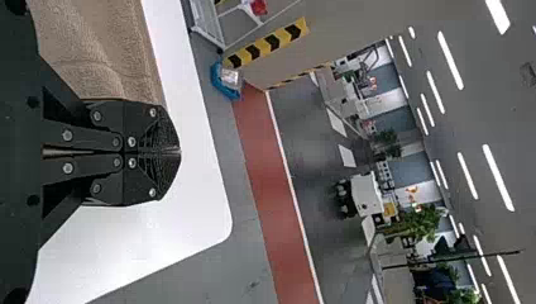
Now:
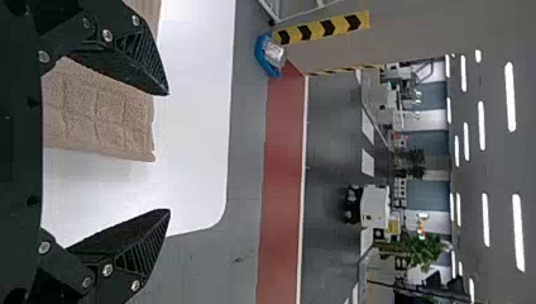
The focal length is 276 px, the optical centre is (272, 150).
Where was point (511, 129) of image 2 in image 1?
[460, 87]
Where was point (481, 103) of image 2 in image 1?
[428, 72]
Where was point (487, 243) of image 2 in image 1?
[475, 197]
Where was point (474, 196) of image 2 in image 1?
[451, 158]
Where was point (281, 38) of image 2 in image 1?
[232, 62]
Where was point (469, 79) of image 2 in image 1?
[411, 54]
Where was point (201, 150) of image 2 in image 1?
[198, 171]
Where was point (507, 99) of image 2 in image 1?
[448, 63]
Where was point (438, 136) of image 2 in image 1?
[401, 112]
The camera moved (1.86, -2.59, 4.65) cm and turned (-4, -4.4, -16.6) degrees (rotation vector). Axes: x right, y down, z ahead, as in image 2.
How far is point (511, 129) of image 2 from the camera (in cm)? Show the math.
Match in image 1: (460, 87)
Lens distortion: small
Corrected for the turn = (460, 87) rotated by (4, 4.4, 16.6) degrees = (509, 126)
Disparity in y = 126 - 129 = -3 px, too small to triangulate
Depth by eye ≈ 487.2 cm
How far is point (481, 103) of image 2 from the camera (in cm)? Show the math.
Match in image 1: (428, 72)
Lens distortion: small
Corrected for the turn = (428, 72) rotated by (4, 4.4, 16.6) degrees = (480, 101)
Disparity in y = 101 - 103 = -2 px, too small to triangulate
Depth by eye ≈ 693.8 cm
